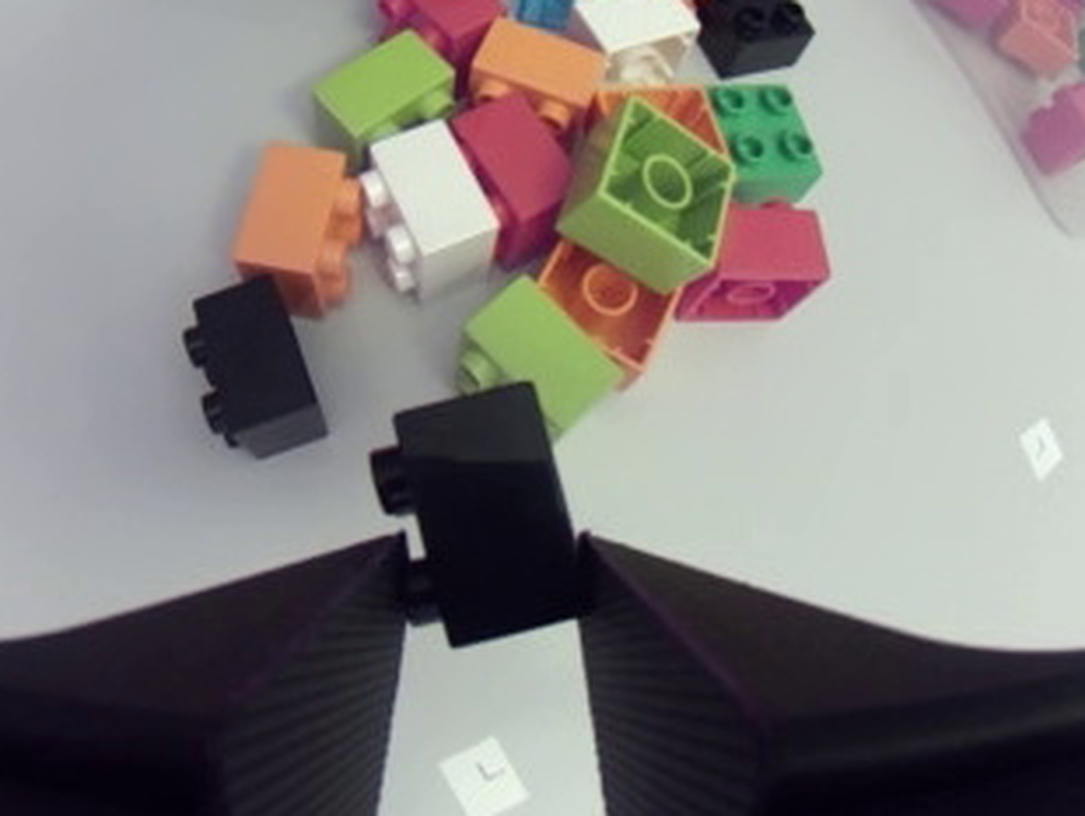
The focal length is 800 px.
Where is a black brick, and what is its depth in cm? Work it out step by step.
Location: (477, 488)
Opposite edges: (445, 400), (507, 630)
Span in the image = √((507 - 445)² + (630 - 400)²) = 238 px
Physical span ≈ 3.0 cm
Depth = focal length · physical span / span in the image = 800 · 3.0 / 238 = 10.1 cm
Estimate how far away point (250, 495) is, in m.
0.183
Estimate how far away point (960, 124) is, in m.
0.251
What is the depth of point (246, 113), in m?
0.216
